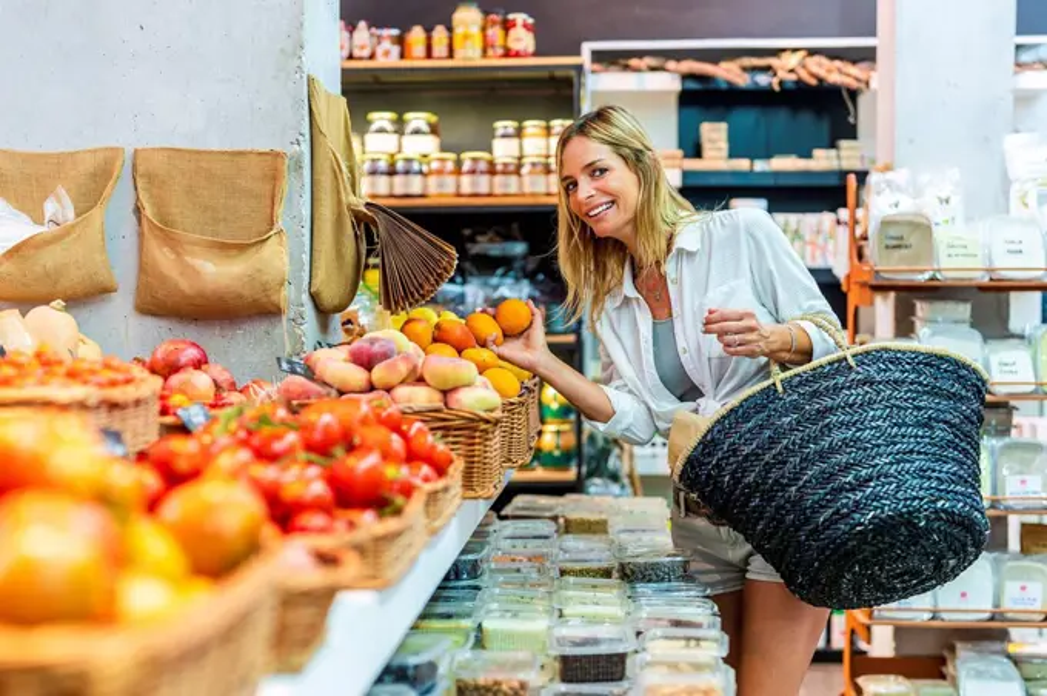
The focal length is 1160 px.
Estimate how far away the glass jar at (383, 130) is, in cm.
496.1
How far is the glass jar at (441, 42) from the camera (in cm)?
498.0
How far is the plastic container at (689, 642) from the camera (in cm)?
210.7
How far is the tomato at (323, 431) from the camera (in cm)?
133.5
